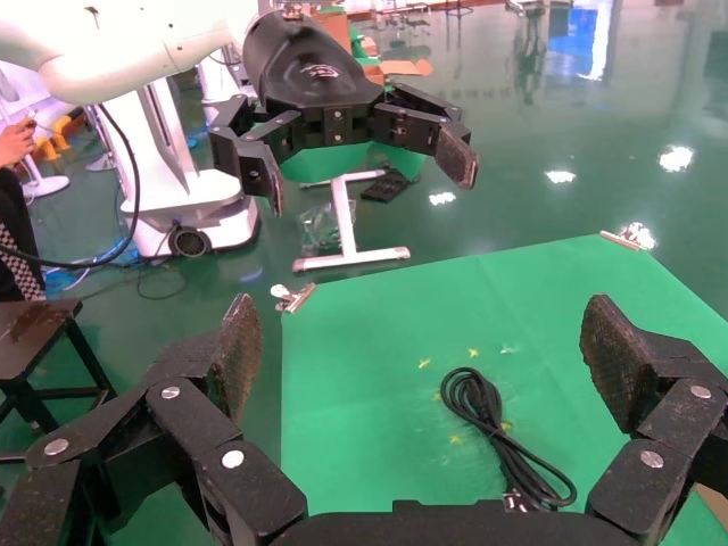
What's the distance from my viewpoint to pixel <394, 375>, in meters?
Roughly 0.643 m

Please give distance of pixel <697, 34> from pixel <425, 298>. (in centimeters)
Roughly 452.2 cm

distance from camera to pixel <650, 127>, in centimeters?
Roughly 278.7 cm

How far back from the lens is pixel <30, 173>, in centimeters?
Roughly 349.3 cm

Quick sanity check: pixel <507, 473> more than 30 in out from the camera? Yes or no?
No

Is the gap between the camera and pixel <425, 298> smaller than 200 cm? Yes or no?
Yes

